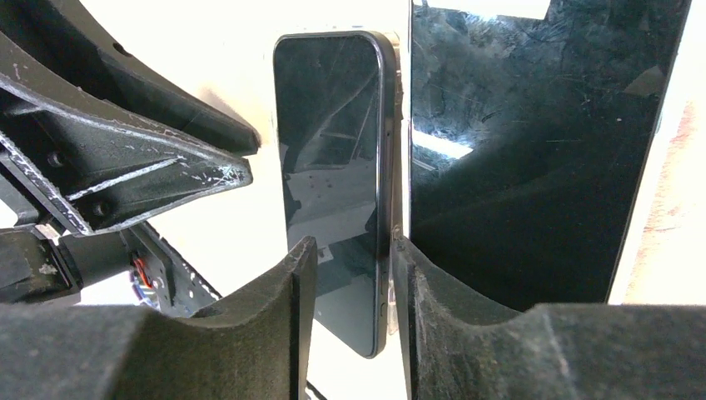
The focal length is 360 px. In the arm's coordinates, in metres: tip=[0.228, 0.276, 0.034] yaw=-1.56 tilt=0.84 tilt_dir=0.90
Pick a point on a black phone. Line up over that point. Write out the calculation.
Black phone: at (334, 66)
Spot straight below the gripper: (367, 236)
Offset right in the image ≈ -0.016 m
Offset up in the image ≈ 0.067 m
Image right, in the arm's axes = (cos(yaw), sin(yaw)) = (cos(-1.56), sin(-1.56)) = (0.011, -1.000)
Image up, in the arm's axes = (-sin(yaw), cos(yaw)) = (1.000, 0.011)
Move = offset right × image right + offset up × image up = -0.016 × (0.011, -1.000) + 0.067 × (1.000, 0.011) = (0.067, 0.017) m
New position = tip + move = (0.228, 0.276) + (0.067, 0.017) = (0.295, 0.293) m
Distance to move = √(0.067² + 0.017²) = 0.069 m
Lined up before the move (within 0.02 m)? 0.069 ≥ 0.02, so no
